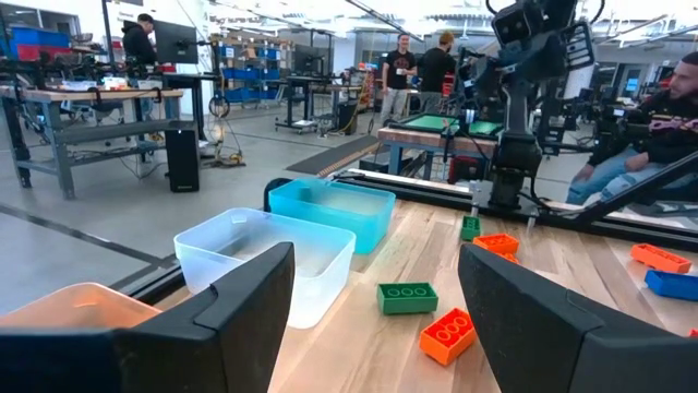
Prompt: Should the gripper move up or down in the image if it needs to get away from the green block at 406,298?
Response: up

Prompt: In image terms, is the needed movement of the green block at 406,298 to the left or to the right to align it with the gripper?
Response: left

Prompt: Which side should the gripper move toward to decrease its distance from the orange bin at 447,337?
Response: right

